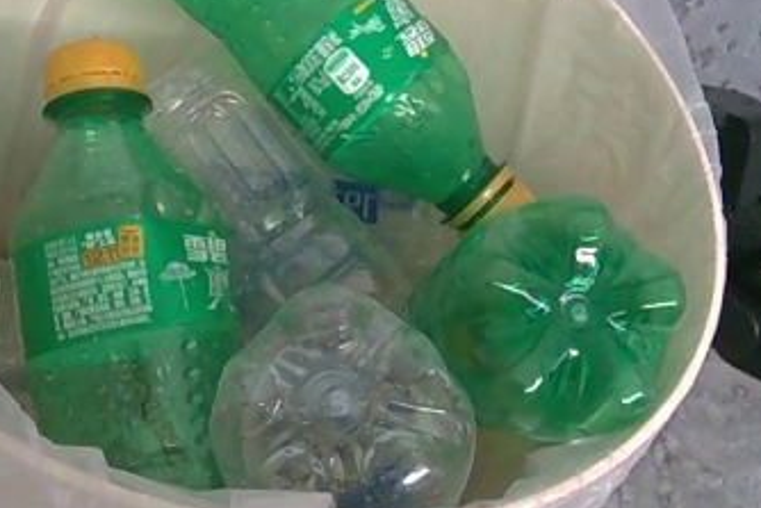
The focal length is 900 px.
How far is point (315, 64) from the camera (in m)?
0.292
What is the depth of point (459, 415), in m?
0.202
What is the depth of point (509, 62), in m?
0.350
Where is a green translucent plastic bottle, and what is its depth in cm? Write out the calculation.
Pixel: (547, 313)
Edges: (467, 236), (645, 415)
Span in pixels = √((645 − 467)² + (415 − 236)²) = 252 px
Physical span ≈ 6.1 cm
Distance from the camera = focal length × physical span ÷ span in pixels = 900 × 6.1 ÷ 252 = 21.8 cm
